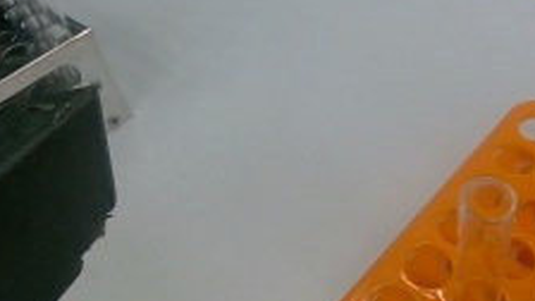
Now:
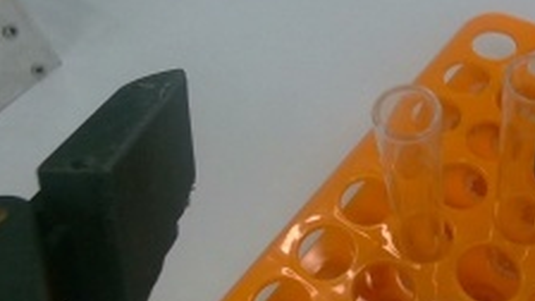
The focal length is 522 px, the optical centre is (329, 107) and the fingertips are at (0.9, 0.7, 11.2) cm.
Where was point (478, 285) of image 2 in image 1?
out of view
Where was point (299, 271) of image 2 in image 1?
out of view
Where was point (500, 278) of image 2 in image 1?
out of view
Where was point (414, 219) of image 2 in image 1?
[472, 285]
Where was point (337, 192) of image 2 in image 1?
[401, 257]
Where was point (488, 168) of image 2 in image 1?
out of view
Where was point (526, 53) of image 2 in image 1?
out of view
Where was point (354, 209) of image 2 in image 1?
[414, 273]
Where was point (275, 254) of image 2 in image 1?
out of view
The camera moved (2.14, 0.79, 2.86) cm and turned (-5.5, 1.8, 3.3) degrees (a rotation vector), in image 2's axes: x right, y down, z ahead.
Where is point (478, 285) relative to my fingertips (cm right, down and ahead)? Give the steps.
Same point in image 1: out of view, so can't triangulate
Depth by eye: about 15.3 cm
Right of the camera = (x - centre x) * depth / focal length = (478 - 329) * 15.3 / 522 = 4.4 cm
Down from the camera = (y - centre y) * depth / focal length = (285 - 107) * 15.3 / 522 = 5.2 cm
Offset = (right, down, depth) - fingertips = (4.4, 5.2, 15.3) - (0.9, 0.7, 11.2) = (3.5, 4.5, 4.1) cm
Between the fingers? no
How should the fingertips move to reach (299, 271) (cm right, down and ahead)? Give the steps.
Same point in image 1: out of view, so can't triangulate
Depth by eye: about 16.2 cm
Right of the camera = (x - centre x) * depth / focal length = (299 - 329) * 16.2 / 522 = -0.9 cm
Down from the camera = (y - centre y) * depth / focal length = (271 - 107) * 16.2 / 522 = 5.1 cm
Offset = (right, down, depth) - fingertips = (-0.9, 5.1, 16.2) - (0.9, 0.7, 11.2) = (-1.8, 4.4, 5.0) cm
Between the fingers? no
